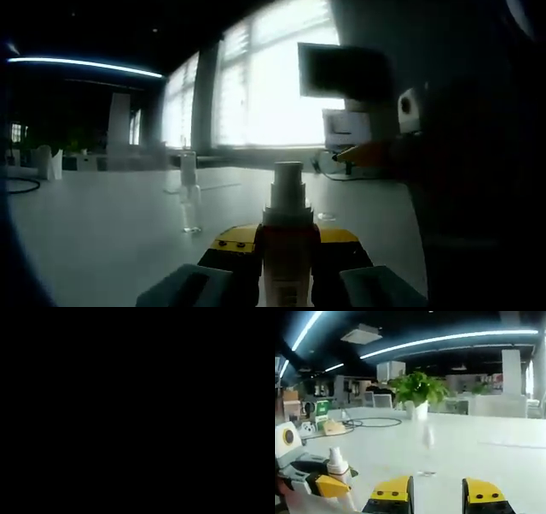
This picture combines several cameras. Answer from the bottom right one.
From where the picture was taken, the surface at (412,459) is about 0.4 m away.
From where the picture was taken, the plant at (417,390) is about 0.9 m away.
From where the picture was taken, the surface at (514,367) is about 4.1 m away.
